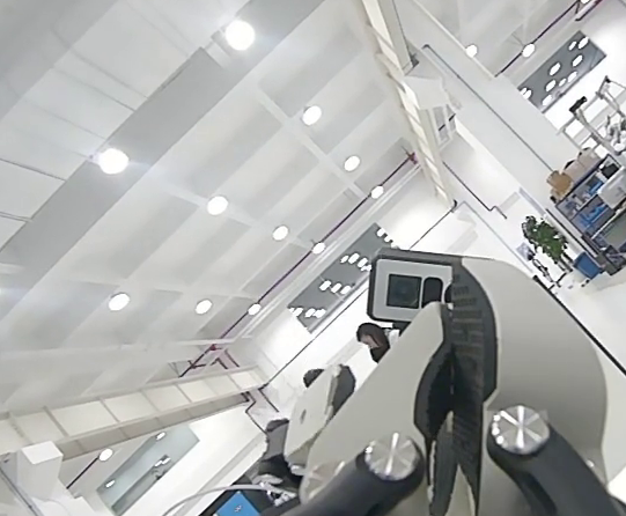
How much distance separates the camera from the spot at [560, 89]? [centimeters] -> 642.1 cm
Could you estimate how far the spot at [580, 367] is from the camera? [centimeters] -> 10.6 cm
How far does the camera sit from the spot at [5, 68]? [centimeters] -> 376.7 cm
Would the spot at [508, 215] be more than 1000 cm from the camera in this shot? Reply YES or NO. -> NO
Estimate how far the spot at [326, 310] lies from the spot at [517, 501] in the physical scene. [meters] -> 7.170 m
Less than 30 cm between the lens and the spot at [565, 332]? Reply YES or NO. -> YES
